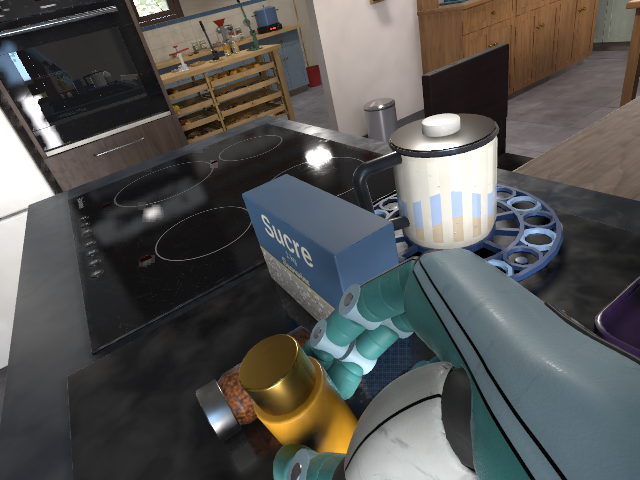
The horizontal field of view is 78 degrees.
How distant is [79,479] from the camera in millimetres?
298

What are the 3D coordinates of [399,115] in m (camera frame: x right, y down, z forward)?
(0.696, -1.090, 3.481)

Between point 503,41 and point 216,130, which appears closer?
point 503,41

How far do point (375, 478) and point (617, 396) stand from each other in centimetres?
5.8

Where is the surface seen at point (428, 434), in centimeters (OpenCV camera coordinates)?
(2.4, 4.3, 8.9)

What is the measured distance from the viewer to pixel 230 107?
4107 mm

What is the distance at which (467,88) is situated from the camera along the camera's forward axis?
1.413 metres

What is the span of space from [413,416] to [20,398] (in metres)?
0.452

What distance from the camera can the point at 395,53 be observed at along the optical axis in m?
3.236

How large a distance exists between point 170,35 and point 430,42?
3585 millimetres

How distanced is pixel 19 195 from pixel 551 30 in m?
4.100

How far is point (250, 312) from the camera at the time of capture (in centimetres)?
41.8

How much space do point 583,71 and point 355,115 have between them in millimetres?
2387

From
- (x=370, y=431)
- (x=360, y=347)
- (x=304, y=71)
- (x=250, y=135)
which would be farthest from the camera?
(x=304, y=71)

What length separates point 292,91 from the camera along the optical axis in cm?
582.3

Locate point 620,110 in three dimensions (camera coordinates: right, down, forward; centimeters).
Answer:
(73.2, -31.6, 96.9)

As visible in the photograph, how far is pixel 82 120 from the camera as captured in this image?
174.8cm

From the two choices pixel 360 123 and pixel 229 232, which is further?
pixel 360 123

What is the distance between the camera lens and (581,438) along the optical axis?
6.4cm

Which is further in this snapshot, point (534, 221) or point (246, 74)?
point (246, 74)

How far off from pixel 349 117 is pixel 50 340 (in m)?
3.013

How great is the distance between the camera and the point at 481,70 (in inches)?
55.89

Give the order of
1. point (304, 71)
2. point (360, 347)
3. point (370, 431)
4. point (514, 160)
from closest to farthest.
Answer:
point (370, 431), point (360, 347), point (514, 160), point (304, 71)
